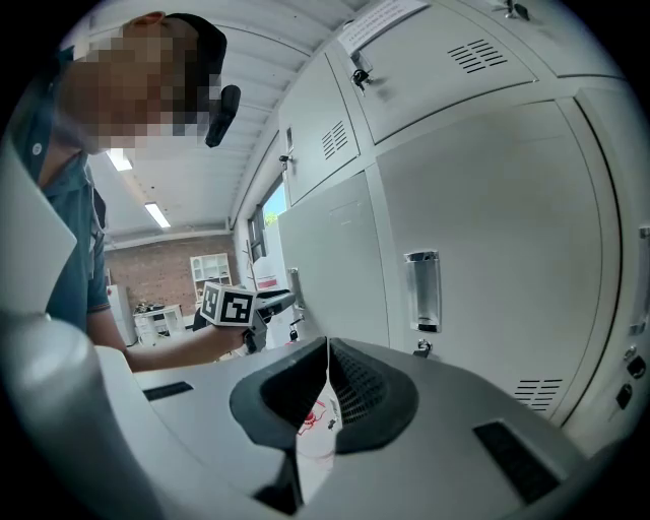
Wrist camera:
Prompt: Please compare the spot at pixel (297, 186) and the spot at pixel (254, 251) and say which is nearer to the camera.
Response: the spot at pixel (297, 186)

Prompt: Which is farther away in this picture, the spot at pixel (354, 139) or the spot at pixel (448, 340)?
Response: the spot at pixel (354, 139)

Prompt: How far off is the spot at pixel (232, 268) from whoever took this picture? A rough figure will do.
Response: 154 inches

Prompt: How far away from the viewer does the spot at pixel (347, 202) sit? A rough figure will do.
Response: 11 inches

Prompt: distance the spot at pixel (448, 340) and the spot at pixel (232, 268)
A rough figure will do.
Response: 185 inches

